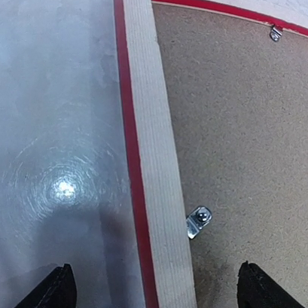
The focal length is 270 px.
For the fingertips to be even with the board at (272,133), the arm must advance 6.9 cm.
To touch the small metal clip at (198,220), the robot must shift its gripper 1.9 cm to the right, 0.9 cm up and 2.5 cm forward.
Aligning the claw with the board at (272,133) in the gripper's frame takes 6.8 cm to the right and 3.2 cm up.
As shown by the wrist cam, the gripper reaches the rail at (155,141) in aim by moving up.
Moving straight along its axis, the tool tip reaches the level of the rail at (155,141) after 3.4 cm.
